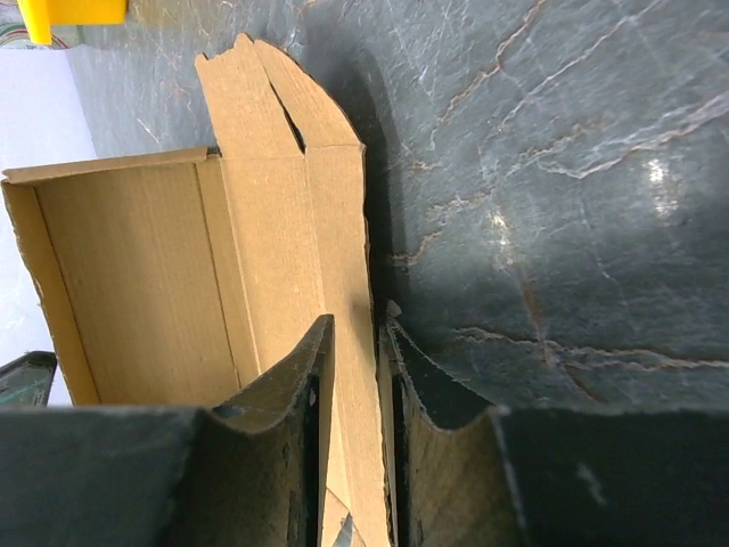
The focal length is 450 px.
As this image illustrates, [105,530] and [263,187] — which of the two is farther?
[263,187]

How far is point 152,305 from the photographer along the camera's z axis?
9.30 inches

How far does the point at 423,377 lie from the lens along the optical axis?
0.094 m

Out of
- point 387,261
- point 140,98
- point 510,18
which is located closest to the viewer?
point 510,18

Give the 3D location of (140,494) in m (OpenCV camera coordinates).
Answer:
(-0.015, 0.015, 0.030)

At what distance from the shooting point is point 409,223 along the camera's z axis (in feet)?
0.430

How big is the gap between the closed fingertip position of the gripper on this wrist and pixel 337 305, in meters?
0.020

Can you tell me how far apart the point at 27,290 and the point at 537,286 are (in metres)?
0.768

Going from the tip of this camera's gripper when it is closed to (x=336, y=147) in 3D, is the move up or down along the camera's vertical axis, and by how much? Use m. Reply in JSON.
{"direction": "up", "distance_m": 0.058}

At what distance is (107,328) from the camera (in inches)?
9.06

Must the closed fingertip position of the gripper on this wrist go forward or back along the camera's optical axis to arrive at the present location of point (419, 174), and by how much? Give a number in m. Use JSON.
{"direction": "back", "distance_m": 0.027}

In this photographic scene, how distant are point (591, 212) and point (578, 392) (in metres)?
0.041

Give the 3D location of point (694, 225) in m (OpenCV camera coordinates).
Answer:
(0.055, -0.008, 0.074)

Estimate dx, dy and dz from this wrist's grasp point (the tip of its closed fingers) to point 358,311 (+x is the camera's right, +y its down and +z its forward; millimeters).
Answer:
(1, -5, 6)

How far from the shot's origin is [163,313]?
0.240 meters

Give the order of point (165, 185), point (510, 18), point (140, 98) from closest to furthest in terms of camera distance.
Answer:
point (510, 18), point (165, 185), point (140, 98)

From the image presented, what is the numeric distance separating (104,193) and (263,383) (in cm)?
16.9

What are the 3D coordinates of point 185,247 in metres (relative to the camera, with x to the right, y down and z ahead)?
(-0.093, -0.014, 0.233)

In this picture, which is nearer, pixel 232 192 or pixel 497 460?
pixel 497 460

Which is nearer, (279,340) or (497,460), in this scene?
(497,460)

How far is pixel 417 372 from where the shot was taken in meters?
0.098

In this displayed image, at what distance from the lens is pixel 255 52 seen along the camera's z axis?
0.518ft

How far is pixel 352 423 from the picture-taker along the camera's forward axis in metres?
0.182

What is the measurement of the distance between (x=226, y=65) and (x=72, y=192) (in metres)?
0.097

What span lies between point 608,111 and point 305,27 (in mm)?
108

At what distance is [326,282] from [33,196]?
0.143 m

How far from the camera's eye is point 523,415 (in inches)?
1.34
